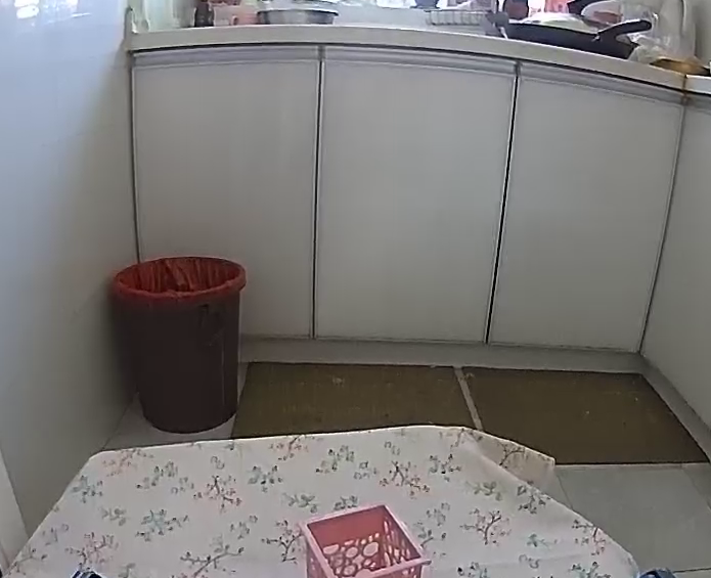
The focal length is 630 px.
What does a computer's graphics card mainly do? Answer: It produces the images that are shown on the screen.
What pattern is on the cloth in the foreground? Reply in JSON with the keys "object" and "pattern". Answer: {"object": "cloth", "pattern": "floral sprigs"}
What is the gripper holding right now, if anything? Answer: Nothing
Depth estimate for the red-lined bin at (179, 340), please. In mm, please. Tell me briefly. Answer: Estimated at 1138 mm.
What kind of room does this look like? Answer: A kitchen
